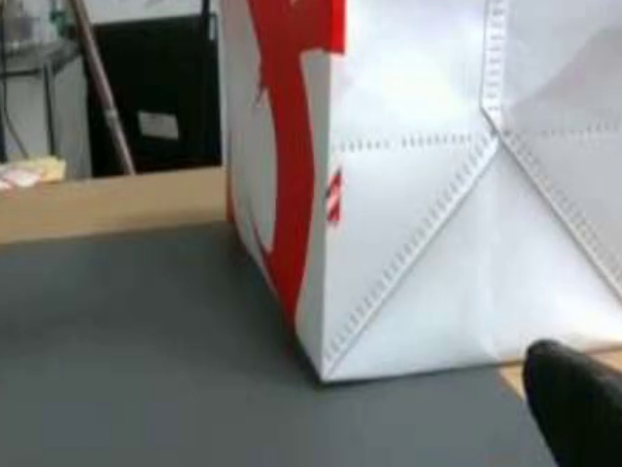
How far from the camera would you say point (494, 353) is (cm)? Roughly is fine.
41
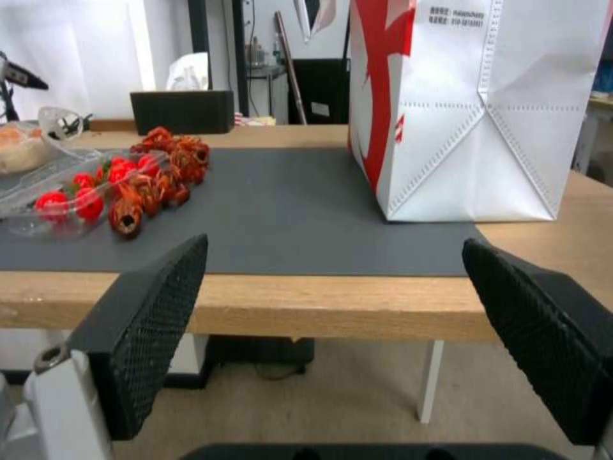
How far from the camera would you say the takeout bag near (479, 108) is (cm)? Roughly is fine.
32
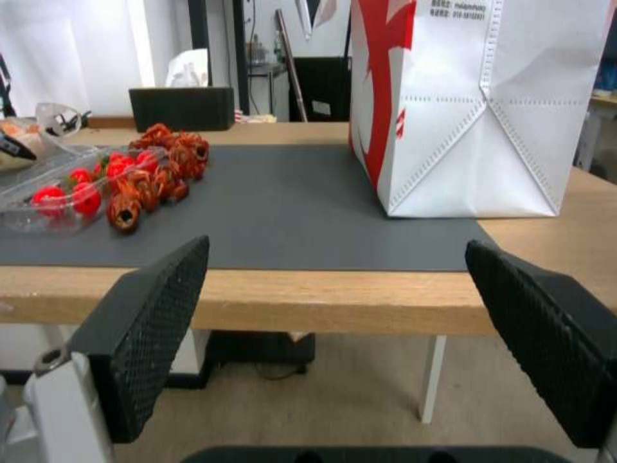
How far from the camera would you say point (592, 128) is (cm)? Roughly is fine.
117
